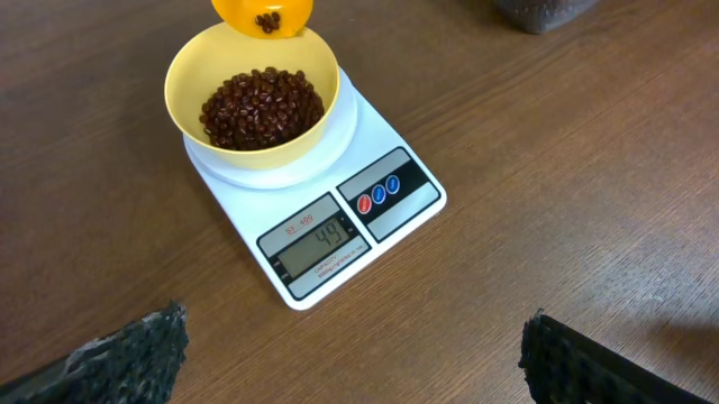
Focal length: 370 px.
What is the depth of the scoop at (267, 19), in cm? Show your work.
Physical size ≈ 5.5 cm
Edge pixels: (224, 19), (308, 19)
Apparent size = 308 − 224 = 84 px
Depth = focal length × physical size ÷ apparent size = 370 × 5.5 ÷ 84 = 24.2 cm
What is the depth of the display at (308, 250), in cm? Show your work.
Physical size ≈ 5.1 cm
Edge pixels: (285, 267), (341, 227)
Apparent size = √((341 − 285)² + (267 − 227)²) = 69 px
Depth = focal length × physical size ÷ apparent size = 370 × 5.1 ÷ 69 = 27.3 cm
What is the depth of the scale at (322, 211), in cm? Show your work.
Physical size ≈ 15.1 cm
Edge pixels: (237, 228), (387, 123)
Apparent size = √((387 − 237)² + (228 − 123)²) = 183 px
Depth = focal length × physical size ÷ apparent size = 370 × 15.1 ÷ 183 = 30.5 cm
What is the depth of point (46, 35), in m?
0.372
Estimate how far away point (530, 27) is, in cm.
39.2
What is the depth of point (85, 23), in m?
0.381
